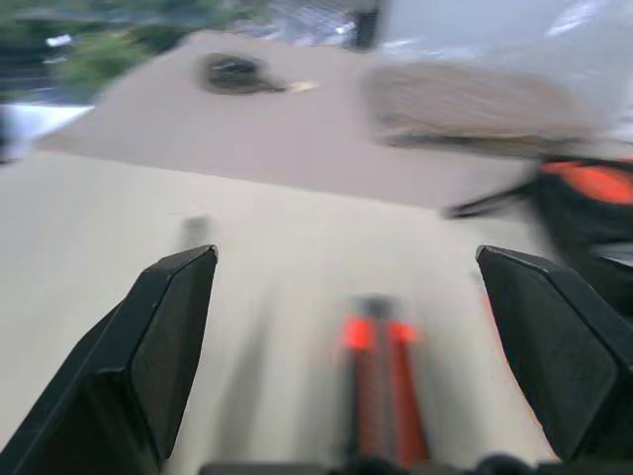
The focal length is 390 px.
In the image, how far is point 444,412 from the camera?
0.496 feet

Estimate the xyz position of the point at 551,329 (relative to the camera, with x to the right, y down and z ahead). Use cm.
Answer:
(4.4, 1.7, 7.2)

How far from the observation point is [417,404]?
14.3 centimetres

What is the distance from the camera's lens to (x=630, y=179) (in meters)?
0.25

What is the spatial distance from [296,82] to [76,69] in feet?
2.28

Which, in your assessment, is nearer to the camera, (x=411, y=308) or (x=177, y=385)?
(x=177, y=385)

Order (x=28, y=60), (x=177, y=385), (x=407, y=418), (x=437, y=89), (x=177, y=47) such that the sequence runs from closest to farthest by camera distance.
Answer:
1. (x=177, y=385)
2. (x=407, y=418)
3. (x=437, y=89)
4. (x=177, y=47)
5. (x=28, y=60)

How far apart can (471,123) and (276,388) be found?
0.28 metres

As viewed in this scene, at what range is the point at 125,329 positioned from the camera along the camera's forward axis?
6.4 centimetres

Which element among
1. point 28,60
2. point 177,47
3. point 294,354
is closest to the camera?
point 294,354

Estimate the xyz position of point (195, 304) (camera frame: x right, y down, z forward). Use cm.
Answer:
(-2.7, 1.4, 8.6)

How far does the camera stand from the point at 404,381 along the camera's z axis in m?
0.15

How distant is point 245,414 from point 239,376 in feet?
0.05

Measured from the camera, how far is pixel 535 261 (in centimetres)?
8.1

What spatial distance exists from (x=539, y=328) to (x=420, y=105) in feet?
1.03

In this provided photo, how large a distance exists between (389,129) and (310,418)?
0.26m

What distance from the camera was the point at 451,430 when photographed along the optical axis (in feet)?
0.48

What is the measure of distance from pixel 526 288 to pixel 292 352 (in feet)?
0.35

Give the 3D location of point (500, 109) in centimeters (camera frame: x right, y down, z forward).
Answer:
(16.8, -11.9, 35.1)

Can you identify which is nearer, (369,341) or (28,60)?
(369,341)

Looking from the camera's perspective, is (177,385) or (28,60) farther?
(28,60)

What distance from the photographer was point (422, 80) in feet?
1.29

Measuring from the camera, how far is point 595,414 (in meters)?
0.06
